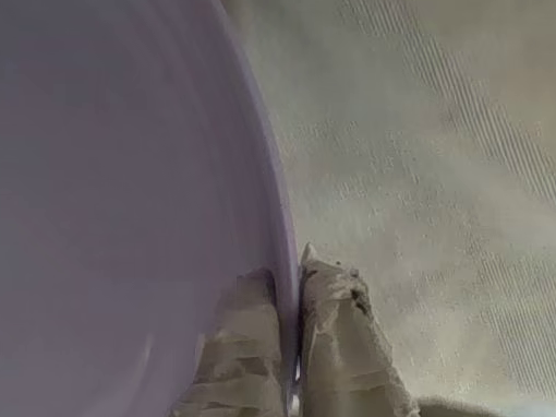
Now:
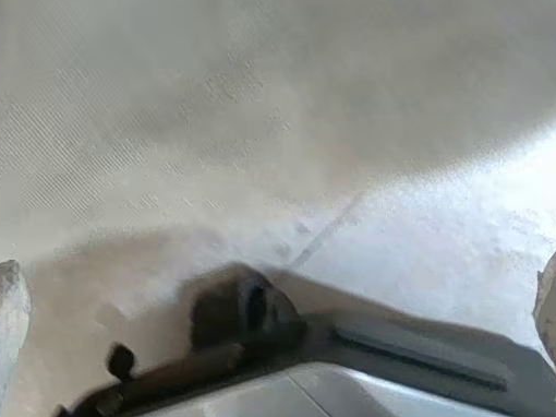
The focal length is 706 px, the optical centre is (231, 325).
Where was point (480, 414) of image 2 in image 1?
out of view
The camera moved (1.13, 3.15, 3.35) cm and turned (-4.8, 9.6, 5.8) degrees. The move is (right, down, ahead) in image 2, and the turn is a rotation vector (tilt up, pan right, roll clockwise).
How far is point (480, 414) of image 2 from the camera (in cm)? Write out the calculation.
Match in image 1: out of view, so can't triangulate
Depth ~ 44.0 cm
